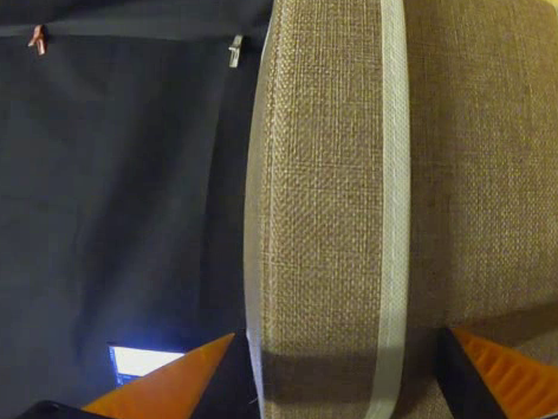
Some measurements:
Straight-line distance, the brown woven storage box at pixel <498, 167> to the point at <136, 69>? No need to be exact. 47 in
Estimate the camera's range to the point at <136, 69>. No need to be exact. 43 in
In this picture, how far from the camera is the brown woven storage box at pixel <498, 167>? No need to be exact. 6 in
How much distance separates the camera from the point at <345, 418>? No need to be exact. 5 in
